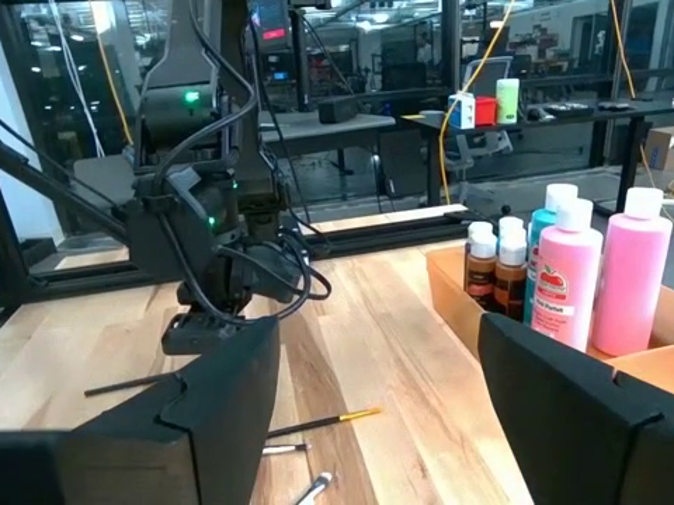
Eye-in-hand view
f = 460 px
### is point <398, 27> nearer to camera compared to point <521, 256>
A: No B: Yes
A: No

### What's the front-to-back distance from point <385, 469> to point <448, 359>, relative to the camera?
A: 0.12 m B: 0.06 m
A: 0.12 m

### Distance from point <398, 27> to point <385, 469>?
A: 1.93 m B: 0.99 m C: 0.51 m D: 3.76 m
D: 3.76 m

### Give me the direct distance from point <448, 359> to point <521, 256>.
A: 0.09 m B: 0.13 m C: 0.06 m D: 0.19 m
B: 0.13 m

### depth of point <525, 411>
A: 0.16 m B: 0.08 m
B: 0.08 m

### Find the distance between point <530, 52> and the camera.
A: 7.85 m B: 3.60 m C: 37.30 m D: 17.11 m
B: 3.60 m

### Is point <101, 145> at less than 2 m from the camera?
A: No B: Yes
A: No

